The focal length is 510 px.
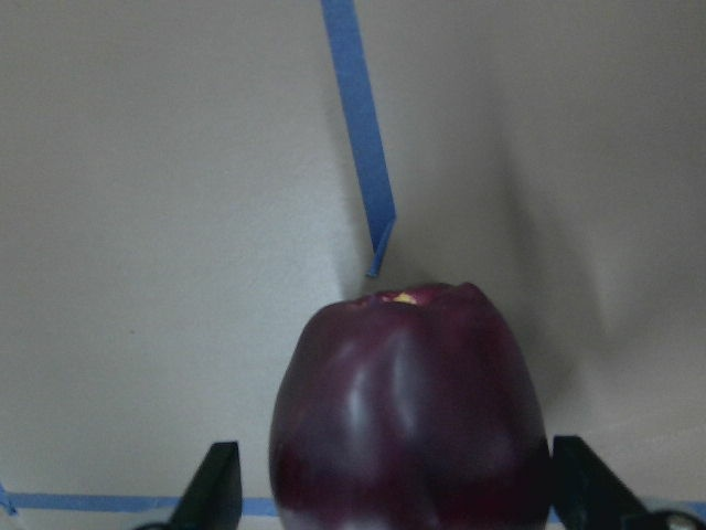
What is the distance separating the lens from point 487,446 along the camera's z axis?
0.418ft

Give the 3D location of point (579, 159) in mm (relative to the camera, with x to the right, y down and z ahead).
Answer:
(64, -31, 146)

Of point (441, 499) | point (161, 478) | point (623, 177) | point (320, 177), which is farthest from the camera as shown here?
point (161, 478)

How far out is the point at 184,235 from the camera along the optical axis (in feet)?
0.622

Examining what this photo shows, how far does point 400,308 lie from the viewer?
135mm

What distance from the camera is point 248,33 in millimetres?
159

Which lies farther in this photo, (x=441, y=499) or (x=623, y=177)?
(x=623, y=177)

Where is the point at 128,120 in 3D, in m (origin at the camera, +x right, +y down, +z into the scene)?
(-0.079, -0.051, 0.180)

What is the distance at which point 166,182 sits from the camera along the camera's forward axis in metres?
0.184

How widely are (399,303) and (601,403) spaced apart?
8.3cm

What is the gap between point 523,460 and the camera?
0.430 feet

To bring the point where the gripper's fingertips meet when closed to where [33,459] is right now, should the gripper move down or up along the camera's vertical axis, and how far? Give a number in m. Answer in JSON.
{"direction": "down", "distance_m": 0.040}

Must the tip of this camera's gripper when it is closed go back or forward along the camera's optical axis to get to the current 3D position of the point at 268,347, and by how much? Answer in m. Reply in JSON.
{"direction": "forward", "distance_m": 0.036}

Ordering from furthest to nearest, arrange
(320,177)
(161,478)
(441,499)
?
(161,478) > (320,177) > (441,499)

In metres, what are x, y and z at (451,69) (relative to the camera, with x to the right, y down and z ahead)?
(0.028, -0.057, 0.147)

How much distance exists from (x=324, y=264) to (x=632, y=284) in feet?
0.318

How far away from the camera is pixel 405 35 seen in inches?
5.79

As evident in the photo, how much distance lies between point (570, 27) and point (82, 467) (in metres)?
0.276

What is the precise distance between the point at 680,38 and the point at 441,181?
71mm

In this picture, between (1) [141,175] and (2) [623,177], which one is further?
(1) [141,175]

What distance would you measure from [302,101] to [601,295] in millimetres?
110

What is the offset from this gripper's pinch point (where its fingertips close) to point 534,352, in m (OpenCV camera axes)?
(0.047, -0.030, 0.008)

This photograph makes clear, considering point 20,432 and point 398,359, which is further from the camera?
point 20,432

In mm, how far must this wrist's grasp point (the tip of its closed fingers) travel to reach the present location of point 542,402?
54

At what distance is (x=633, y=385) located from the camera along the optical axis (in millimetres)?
163

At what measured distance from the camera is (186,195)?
0.184 m

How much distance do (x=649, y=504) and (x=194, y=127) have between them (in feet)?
0.656
